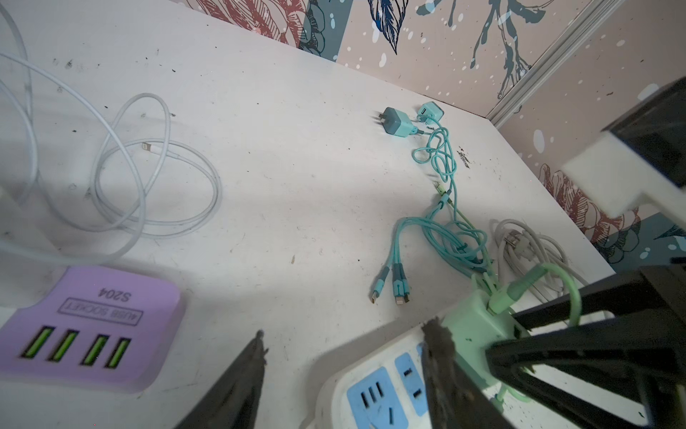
Operator: If the purple USB hub were knocked straight sideways toward the closer of the photo's left and right edges, which edge would it head for, right or left?
Robot: left
Operator: If this photo were mirrored horizontally, would the purple USB hub appear to the left or right of the plug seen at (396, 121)?
Robot: right
Operator: In top-left-origin pixel coordinates, would checking whether the y of the purple USB hub exceeds the y of the plug return true?
Robot: yes
Operator: Sweeping a ruler's edge bottom-to-top across the picture, which object does it meet first, the purple USB hub or the plug?
Robot: the purple USB hub
